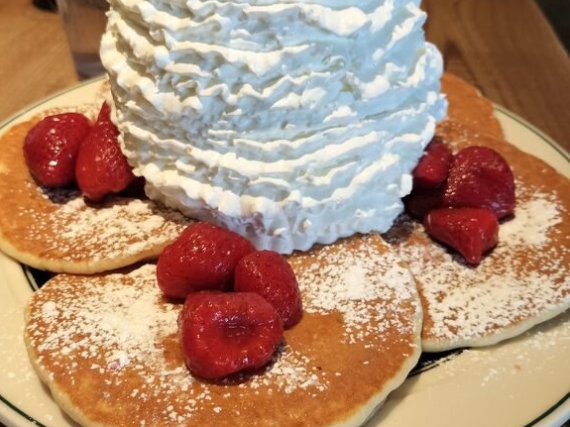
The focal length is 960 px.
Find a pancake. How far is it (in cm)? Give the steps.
Position in the image: (239, 411)
Edge pixels: (40, 375), (417, 343)
Size in pixels = sqrt((417 - 40)**2 + (375 - 343)**2) = 378 px
Real size ~ 12.4 cm
Distance = focal length * real size / size in pixels = 960 * 12.4 / 378 = 31.5 cm
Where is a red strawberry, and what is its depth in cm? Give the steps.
Position in the image: (227, 333)
Edge pixels: (179, 336), (283, 328)
Size in pixels = sqrt((283 - 179)**2 + (336 - 328)**2) = 104 px
Real size ~ 3.3 cm
Distance = focal length * real size / size in pixels = 960 * 3.3 / 104 = 30.5 cm
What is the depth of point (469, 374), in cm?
32.1
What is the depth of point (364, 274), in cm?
34.8
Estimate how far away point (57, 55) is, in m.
0.61
